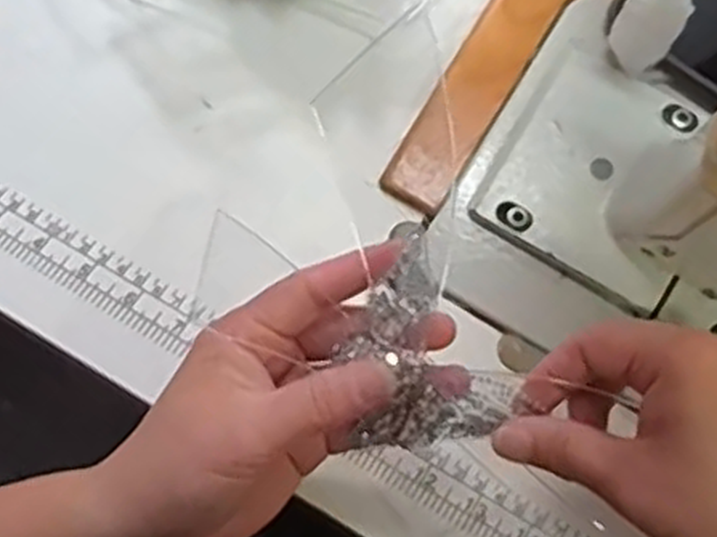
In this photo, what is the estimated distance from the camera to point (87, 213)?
0.451 m

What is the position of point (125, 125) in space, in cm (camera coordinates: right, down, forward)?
(-11.3, -7.0, 46.7)

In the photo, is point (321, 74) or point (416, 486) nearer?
point (416, 486)

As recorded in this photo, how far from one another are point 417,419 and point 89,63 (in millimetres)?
257

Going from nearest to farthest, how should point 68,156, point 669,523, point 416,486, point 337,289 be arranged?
point 669,523, point 337,289, point 416,486, point 68,156

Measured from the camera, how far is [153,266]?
442mm

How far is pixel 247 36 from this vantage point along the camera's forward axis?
486 millimetres

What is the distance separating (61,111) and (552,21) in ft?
0.813

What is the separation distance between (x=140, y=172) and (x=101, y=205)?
0.024 m

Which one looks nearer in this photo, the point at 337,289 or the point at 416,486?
the point at 337,289

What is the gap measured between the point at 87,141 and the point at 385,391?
8.61 inches

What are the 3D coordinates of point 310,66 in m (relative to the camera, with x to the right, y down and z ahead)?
(-0.024, -0.102, 0.478)

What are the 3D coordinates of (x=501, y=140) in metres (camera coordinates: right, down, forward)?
(0.070, -0.063, 0.456)

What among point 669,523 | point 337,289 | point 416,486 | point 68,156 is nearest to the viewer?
point 669,523

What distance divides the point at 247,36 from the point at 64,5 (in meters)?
0.093

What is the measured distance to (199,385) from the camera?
0.346m

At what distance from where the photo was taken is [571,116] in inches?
17.76

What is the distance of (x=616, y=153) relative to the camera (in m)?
0.444

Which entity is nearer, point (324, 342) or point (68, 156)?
point (324, 342)

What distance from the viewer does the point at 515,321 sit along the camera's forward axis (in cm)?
43.7

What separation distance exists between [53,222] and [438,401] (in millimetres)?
215

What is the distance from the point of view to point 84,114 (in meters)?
0.468

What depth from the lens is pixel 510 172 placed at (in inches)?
17.51
